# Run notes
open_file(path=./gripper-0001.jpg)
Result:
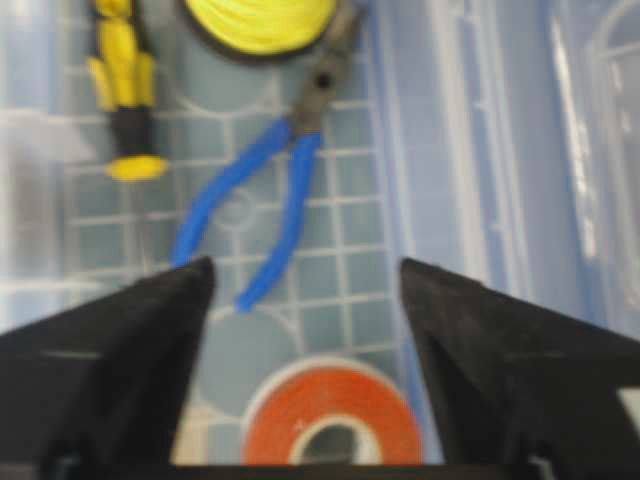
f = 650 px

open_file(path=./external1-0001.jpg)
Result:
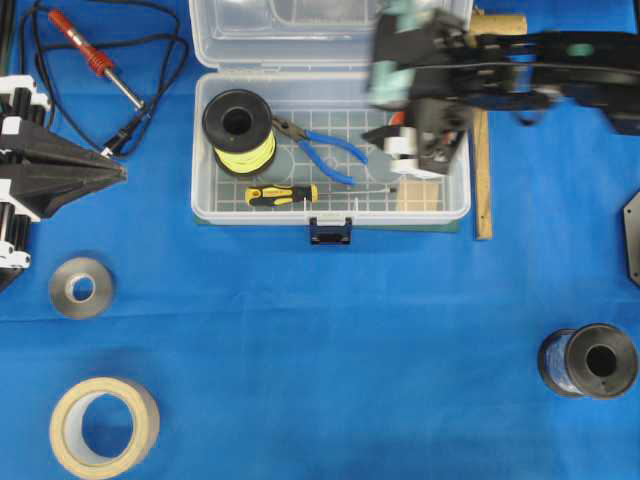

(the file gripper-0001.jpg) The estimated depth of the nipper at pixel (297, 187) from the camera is 0.32 m.
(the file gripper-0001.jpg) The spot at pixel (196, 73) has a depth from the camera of 0.33 m.
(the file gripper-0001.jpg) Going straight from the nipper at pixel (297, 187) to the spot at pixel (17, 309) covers 0.14 m.
